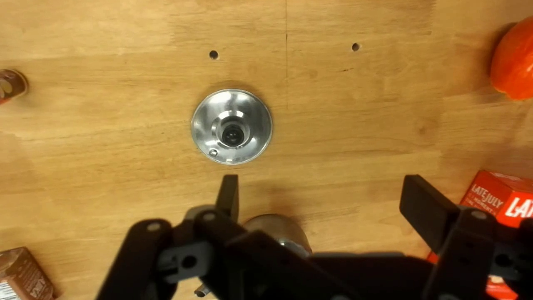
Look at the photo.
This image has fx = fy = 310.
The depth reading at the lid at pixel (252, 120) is 35 centimetres.
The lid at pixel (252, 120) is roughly 9 centimetres across.
